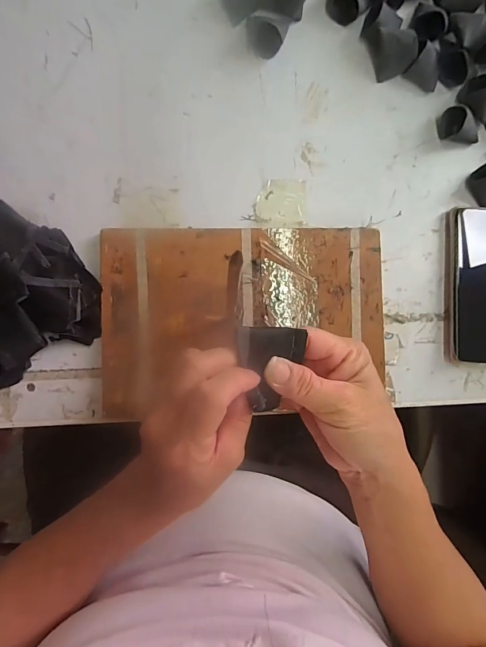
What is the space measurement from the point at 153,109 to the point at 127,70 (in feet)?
0.16

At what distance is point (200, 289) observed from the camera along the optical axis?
1.122 ft

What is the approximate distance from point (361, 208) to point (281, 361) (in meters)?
0.23

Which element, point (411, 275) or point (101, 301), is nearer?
point (101, 301)

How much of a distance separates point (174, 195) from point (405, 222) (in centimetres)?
23.9

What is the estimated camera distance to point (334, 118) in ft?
1.23

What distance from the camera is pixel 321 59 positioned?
0.37m

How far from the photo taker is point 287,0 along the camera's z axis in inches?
14.14

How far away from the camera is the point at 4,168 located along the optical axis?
13.56 inches

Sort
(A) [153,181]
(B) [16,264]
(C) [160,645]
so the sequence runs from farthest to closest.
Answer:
(A) [153,181] > (B) [16,264] > (C) [160,645]

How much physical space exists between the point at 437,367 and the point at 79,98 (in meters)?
0.46

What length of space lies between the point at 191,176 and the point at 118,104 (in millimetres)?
105

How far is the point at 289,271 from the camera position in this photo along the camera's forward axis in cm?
35.0

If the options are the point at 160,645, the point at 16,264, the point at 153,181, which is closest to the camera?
the point at 160,645

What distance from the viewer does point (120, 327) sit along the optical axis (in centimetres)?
33.6

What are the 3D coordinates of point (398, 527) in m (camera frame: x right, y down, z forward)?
(0.109, 0.143, 0.249)

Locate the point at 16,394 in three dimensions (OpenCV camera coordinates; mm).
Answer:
(-214, 67, 337)

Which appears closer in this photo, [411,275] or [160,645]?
[160,645]

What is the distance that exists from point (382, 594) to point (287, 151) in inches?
16.12

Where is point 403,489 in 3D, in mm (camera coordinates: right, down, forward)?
(104, 108, 231)

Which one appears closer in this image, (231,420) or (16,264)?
(231,420)

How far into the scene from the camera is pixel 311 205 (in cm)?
36.7

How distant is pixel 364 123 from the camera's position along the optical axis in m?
0.38
